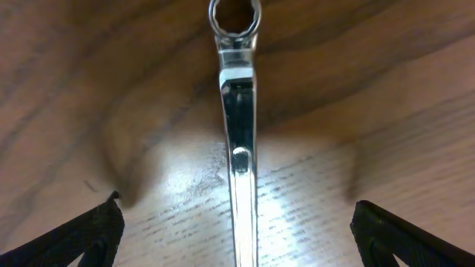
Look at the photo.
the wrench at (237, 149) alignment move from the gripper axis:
right: 0.1 centimetres, then up: 2.9 centimetres
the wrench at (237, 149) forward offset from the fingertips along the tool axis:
0.5 centimetres
